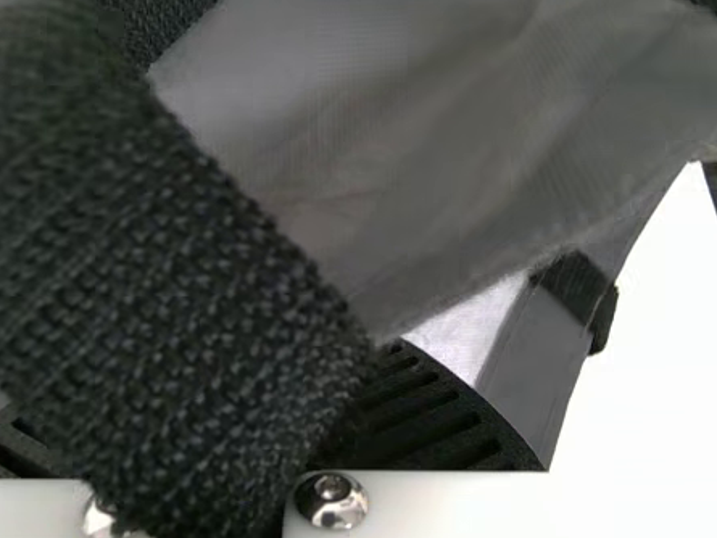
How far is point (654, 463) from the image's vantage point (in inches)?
15.09

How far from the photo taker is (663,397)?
394 millimetres

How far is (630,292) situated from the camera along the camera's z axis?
0.400 metres

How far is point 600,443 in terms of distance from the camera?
1.223ft

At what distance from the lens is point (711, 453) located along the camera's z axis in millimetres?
399

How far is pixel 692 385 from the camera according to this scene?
403 millimetres

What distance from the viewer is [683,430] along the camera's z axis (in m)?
0.395

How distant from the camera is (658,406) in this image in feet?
1.284

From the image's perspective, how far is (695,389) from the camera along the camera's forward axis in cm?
40.3
